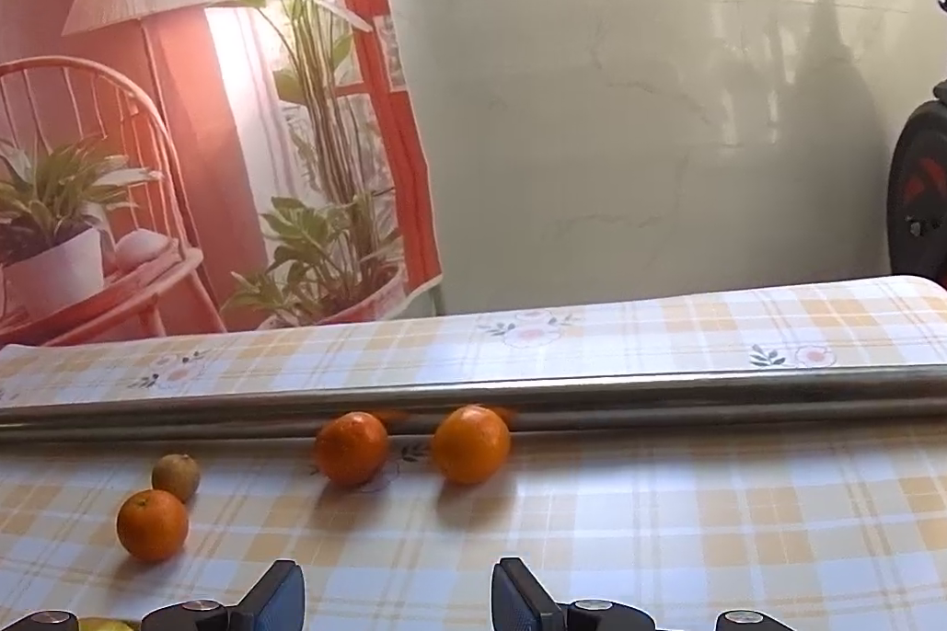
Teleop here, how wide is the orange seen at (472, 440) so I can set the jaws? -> The estimated width of the orange seen at (472, 440) is 39 mm.
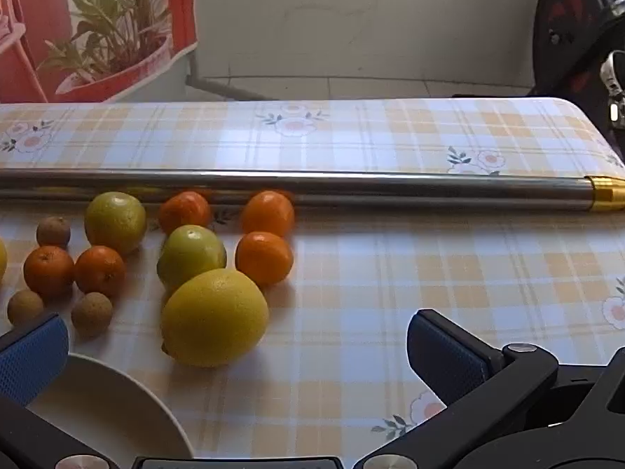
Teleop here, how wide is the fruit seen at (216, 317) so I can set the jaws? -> The estimated width of the fruit seen at (216, 317) is 61 mm.
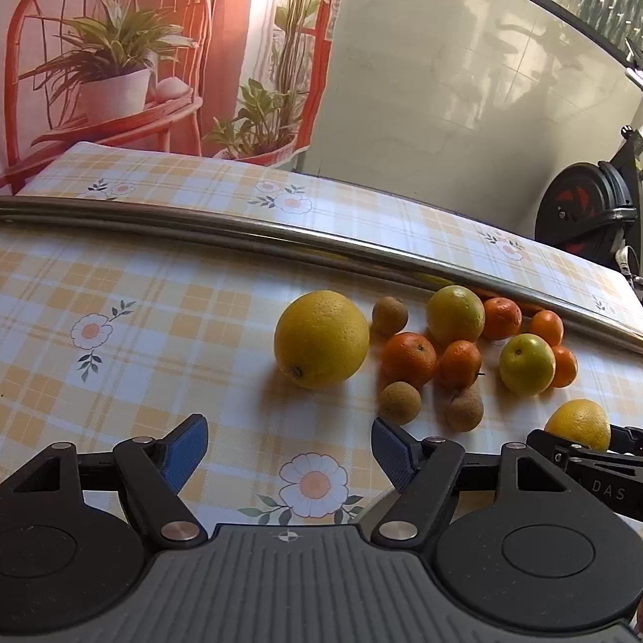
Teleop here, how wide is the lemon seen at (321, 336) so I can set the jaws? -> The estimated width of the lemon seen at (321, 336) is 55 mm.
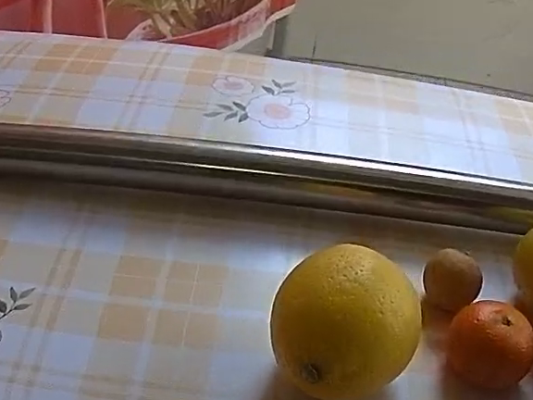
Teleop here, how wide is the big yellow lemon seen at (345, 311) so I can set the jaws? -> The estimated width of the big yellow lemon seen at (345, 311) is 57 mm.
